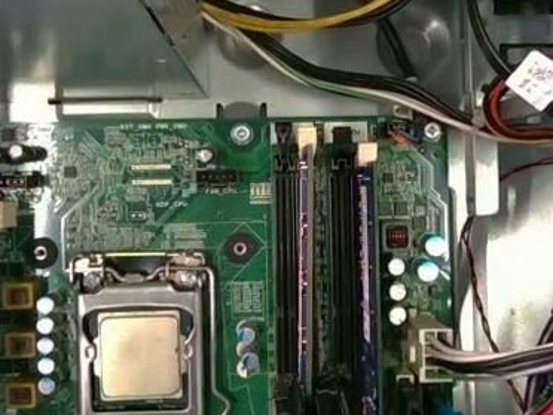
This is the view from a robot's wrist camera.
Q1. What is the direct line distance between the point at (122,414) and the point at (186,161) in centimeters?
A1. 9.7 cm

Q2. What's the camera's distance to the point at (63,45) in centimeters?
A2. 13.5 cm

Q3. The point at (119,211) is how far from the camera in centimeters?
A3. 22.3 cm

